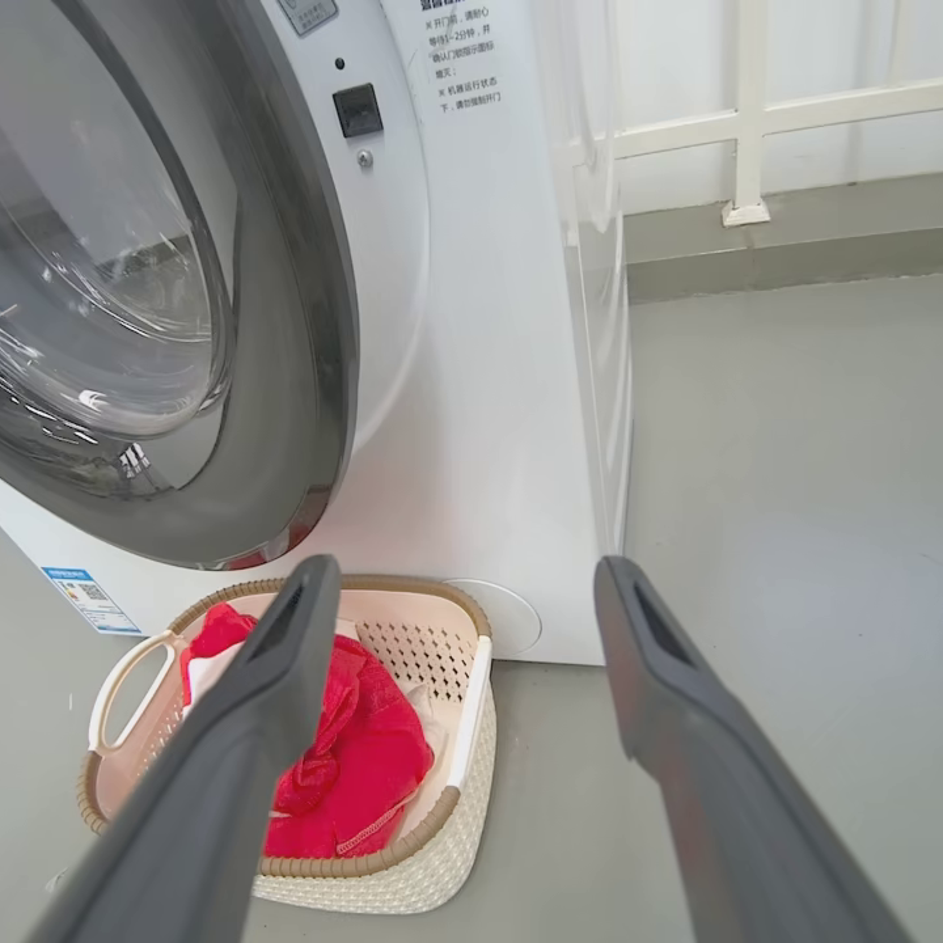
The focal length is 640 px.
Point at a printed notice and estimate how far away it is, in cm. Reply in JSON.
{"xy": [478, 70], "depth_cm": 28.0}
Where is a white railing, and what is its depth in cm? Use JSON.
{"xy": [903, 93], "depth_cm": 90.3}
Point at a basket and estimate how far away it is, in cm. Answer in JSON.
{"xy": [421, 624], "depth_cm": 51.3}
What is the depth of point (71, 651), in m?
0.747
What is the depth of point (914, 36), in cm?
89.1
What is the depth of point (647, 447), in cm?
77.3
